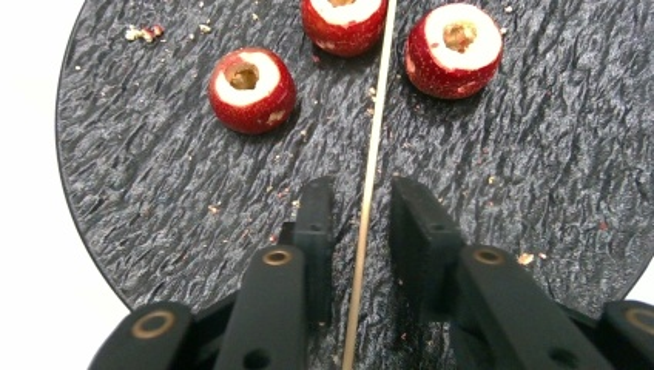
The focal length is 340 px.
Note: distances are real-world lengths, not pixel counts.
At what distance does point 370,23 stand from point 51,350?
0.162 m

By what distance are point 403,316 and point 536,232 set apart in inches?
1.99

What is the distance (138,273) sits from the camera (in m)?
0.103

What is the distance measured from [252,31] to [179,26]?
2.8 cm

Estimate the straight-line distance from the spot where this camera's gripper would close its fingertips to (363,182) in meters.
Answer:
0.010

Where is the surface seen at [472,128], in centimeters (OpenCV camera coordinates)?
(5.2, -2.0, 12.1)

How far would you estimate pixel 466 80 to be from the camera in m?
0.110

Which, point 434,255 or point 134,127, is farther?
point 134,127

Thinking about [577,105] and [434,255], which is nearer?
[434,255]

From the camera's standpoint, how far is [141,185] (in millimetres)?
113

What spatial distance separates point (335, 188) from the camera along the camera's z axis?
0.118 meters

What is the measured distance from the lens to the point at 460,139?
12.0 centimetres

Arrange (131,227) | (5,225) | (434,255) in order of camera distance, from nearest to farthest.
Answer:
(434,255), (131,227), (5,225)

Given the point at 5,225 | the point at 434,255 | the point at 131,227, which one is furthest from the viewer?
the point at 5,225

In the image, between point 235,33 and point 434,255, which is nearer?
point 434,255

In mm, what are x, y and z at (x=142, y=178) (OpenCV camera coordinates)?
(-63, -2, 114)

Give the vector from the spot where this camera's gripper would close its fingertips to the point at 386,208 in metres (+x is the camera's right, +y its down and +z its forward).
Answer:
(0.011, 0.001, 0.002)

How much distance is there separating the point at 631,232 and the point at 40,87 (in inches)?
8.90

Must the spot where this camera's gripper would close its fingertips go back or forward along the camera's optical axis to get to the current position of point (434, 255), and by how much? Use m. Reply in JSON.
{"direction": "back", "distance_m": 0.042}

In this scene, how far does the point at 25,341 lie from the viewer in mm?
120

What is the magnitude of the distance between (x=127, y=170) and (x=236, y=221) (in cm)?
4.1

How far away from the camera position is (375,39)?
4.88 inches

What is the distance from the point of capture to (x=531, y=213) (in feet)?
0.358

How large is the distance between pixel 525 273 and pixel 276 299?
1.83 inches

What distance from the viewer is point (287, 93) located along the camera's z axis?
0.370 ft

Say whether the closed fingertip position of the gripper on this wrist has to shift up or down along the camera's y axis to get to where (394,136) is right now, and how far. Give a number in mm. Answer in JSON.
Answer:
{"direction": "up", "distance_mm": 25}

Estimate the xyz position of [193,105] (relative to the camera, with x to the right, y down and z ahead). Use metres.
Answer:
(-0.050, -0.030, 0.124)
